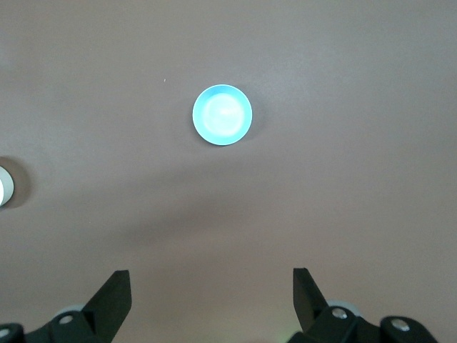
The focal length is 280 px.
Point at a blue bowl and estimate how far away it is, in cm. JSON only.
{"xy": [222, 115], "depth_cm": 59.4}
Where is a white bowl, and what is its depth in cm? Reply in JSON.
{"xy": [4, 182], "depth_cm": 60.7}
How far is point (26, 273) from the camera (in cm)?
67.3
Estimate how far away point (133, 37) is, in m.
0.581
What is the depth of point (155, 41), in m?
0.581
